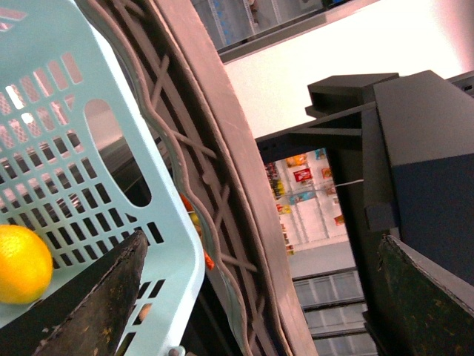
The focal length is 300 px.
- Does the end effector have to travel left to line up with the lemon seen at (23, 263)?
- Yes.
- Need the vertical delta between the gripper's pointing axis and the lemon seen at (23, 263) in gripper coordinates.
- Down by 12.6 cm.
